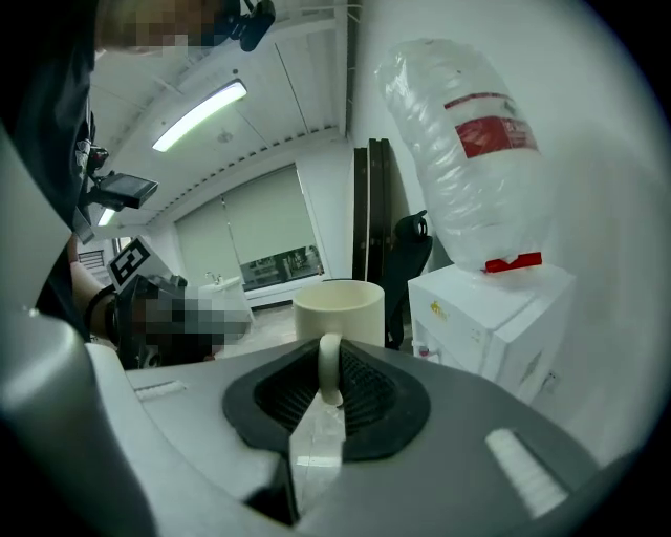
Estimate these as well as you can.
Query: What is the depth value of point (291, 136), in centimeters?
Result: 219.4
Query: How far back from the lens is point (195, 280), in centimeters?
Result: 290.0
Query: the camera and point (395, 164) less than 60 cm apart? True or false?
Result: False
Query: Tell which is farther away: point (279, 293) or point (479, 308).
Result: point (279, 293)
